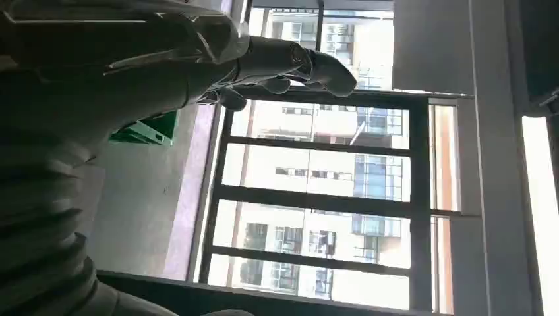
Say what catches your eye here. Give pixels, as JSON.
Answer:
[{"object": "tall dark-framed window", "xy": [317, 205]}, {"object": "green crate", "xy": [148, 130]}]

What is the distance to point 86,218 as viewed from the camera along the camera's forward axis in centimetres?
40.0
